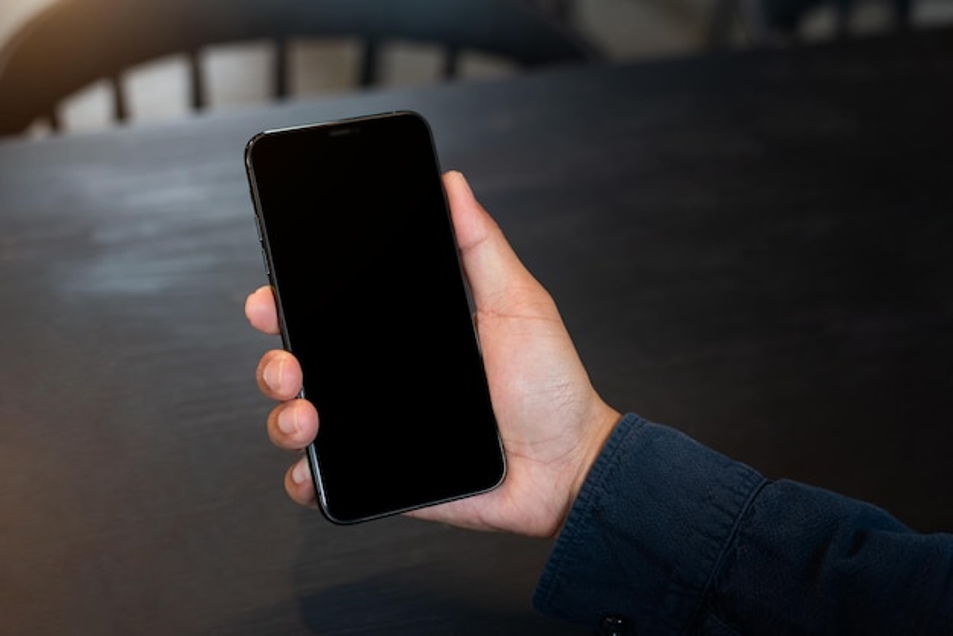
Need the closer of the spot at pixel (734, 294) and the smartphone to the camera.
the smartphone

I need to know: is the spot at pixel (504, 413) over 500 millimetres from the camera?
yes

distance from camera to the jacket cuff?
~652 millimetres

